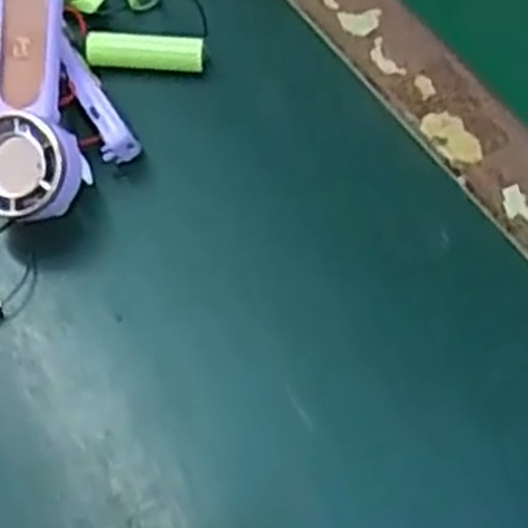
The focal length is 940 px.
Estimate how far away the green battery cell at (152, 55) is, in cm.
40.9
